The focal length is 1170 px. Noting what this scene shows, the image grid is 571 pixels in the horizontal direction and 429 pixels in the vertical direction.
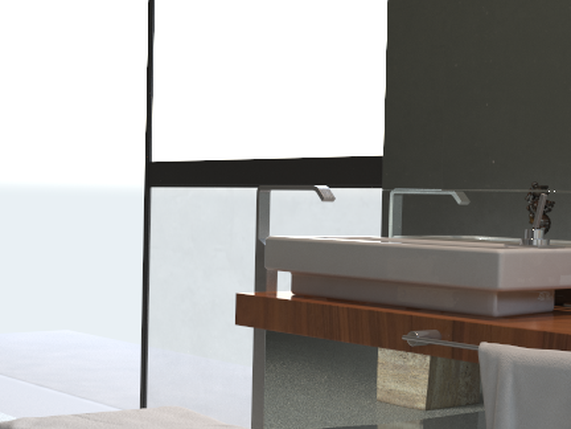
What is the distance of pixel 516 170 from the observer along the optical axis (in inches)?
116

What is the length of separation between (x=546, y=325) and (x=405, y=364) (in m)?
0.35

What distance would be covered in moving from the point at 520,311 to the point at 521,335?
0.27 meters

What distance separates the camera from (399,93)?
10.7ft

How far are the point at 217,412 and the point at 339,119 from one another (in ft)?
13.5

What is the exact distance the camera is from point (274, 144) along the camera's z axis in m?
6.27

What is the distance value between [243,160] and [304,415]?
1.20m

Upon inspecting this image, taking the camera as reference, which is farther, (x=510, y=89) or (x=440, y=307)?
(x=510, y=89)

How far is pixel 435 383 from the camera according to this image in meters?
2.59

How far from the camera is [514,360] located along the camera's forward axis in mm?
2264

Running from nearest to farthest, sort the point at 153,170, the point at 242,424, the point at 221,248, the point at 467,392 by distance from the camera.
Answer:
the point at 467,392 < the point at 153,170 < the point at 221,248 < the point at 242,424

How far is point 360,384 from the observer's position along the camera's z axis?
2760 mm

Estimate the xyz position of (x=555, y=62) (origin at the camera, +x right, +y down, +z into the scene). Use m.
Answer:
(0.63, -0.35, 2.86)

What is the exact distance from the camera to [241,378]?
1023 centimetres

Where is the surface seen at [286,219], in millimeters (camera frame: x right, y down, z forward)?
(0, 25, 6137)

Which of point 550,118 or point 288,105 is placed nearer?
point 550,118

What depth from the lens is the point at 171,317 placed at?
6.78 m

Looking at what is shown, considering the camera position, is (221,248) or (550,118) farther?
(221,248)

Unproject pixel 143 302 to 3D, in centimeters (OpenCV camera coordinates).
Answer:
(-52, 32, 430)

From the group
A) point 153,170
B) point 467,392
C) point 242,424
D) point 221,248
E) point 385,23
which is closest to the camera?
point 467,392

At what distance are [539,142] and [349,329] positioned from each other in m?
0.65

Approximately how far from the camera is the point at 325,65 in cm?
608

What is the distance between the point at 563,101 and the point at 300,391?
926 mm
